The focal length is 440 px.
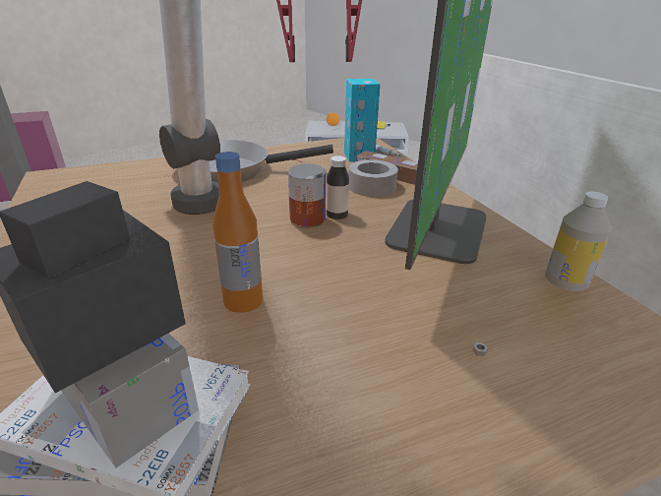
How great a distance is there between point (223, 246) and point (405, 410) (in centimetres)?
31.2

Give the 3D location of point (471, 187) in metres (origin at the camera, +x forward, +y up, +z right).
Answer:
(1.421, 0.197, 0.460)

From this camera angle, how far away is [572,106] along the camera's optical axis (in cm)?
102.7

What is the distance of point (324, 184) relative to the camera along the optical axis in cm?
84.7

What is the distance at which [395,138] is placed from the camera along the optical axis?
2.379 meters

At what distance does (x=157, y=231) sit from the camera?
85.4 centimetres

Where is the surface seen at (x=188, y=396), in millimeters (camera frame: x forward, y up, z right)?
(418, -141, -135)

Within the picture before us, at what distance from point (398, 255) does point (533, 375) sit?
312 mm

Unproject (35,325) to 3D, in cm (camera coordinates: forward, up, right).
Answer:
(31.7, -5.6, -21.3)

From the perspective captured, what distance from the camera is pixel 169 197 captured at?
0.990 metres

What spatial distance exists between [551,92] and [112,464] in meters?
1.160

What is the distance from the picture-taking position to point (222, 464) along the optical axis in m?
0.445

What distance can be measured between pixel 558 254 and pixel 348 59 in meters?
0.459

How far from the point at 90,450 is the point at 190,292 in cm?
31.2

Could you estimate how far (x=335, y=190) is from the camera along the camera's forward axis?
0.875 m

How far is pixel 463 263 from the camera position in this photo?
76.8 centimetres

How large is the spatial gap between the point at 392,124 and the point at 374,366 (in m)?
2.209

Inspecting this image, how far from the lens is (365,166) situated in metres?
1.066
